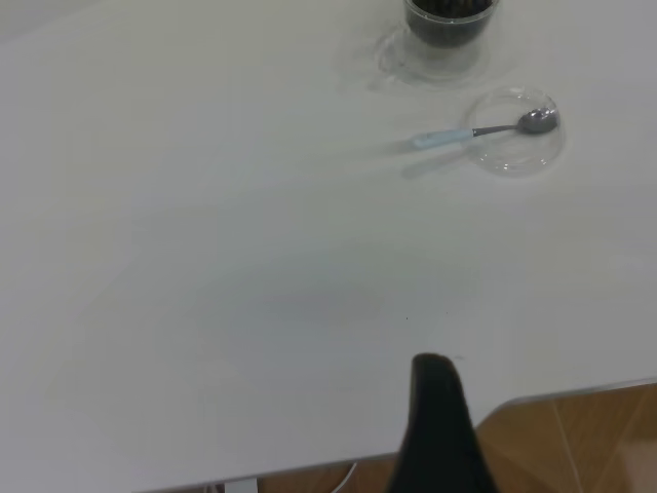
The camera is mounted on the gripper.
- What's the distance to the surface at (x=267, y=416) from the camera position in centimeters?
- Around 46.2 centimetres.
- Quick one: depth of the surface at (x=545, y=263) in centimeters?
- Somewhere near 50.7 centimetres.
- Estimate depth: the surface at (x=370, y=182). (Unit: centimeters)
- The surface at (x=370, y=182) sits about 54.5 centimetres away.
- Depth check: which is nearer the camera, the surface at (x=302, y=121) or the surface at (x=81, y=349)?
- The surface at (x=81, y=349), by the look of it.
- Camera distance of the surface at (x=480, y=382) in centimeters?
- Somewhere near 46.8 centimetres.
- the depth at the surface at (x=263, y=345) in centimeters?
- Maybe 48.5 centimetres.
